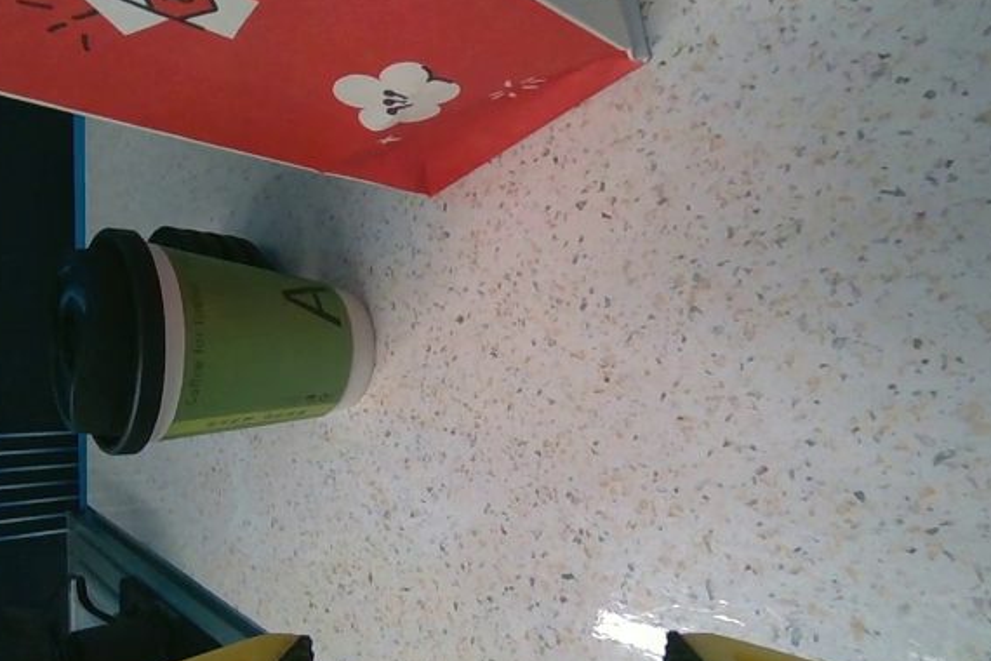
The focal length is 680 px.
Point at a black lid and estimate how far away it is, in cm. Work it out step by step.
Position in the image: (110, 327)
Opposite edges: (108, 230), (108, 453)
Apparent span = 453 − 230 = 223 px
True span ≈ 8.5 cm
Distance from the camera = focal length × true span / apparent span = 680 × 8.5 / 223 = 25.9 cm
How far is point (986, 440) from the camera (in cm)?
15.4
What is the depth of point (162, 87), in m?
0.194
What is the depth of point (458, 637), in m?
0.288
